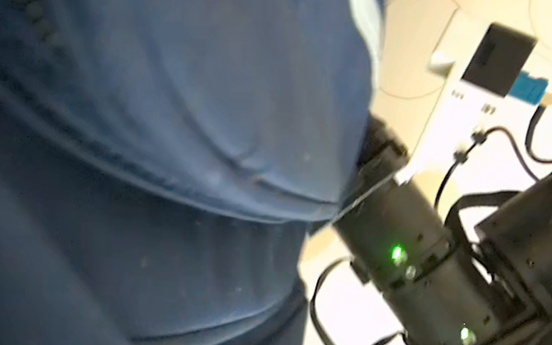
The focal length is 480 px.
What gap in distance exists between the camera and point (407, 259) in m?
0.274

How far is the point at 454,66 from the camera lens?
24.7 cm

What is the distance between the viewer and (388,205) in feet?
0.916

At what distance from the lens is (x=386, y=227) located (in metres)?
0.277

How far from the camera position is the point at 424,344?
27.5 cm

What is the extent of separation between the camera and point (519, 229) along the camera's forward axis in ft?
0.889

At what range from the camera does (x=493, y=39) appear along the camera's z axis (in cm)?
22.3
